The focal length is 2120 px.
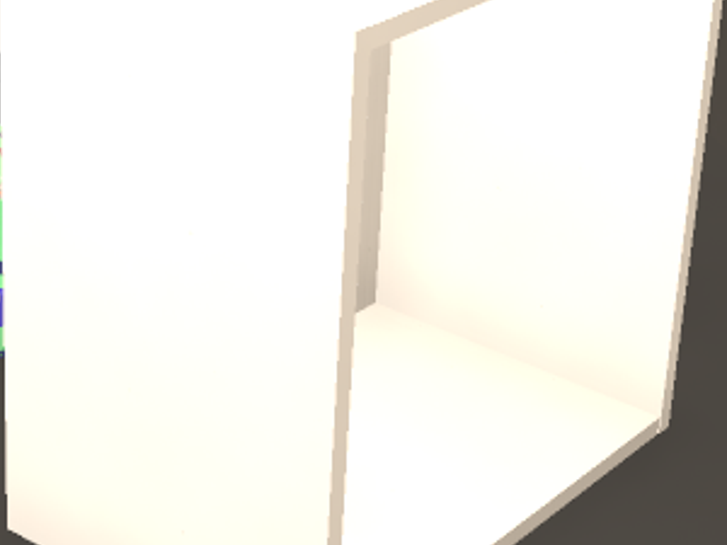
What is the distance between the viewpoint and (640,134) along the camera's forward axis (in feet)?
3.118

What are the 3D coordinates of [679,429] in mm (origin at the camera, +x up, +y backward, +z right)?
(-74, -1006, 149)

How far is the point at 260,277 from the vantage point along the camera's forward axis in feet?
2.497

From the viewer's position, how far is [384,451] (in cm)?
95.8

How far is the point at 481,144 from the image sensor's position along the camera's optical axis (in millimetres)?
1009

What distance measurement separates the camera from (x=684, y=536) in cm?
92.6

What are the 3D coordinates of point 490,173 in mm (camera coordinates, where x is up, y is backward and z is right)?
(47, -1011, 61)

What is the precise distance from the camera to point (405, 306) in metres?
1.073

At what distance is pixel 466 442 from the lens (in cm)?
96.9

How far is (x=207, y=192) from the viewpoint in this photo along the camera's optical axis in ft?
2.505

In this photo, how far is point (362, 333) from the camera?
3.464 ft

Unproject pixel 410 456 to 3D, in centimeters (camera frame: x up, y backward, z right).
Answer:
(-8.2, -95.6, 2.1)
